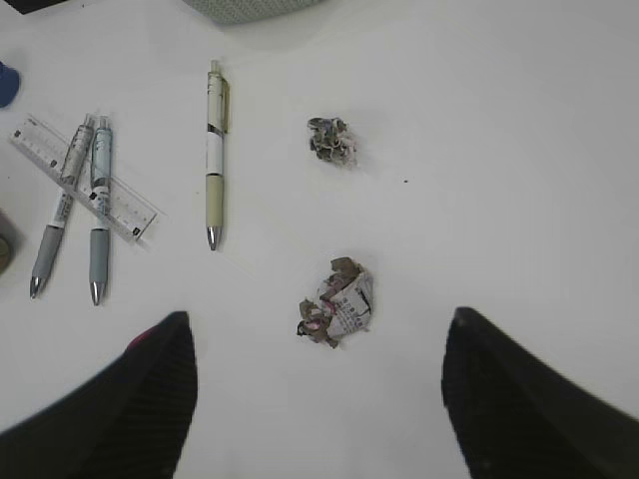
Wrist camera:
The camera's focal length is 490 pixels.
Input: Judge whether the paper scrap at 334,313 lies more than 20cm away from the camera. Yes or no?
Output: Yes
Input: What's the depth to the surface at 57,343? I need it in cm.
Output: Depth: 36.0cm.
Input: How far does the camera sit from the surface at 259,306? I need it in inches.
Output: Depth: 12.9in.
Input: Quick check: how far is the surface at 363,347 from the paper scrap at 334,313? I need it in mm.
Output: Around 31mm, point to point.
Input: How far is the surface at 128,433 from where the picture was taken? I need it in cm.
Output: Somewhere near 8.1cm.
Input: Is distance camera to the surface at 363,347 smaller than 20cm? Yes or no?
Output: No
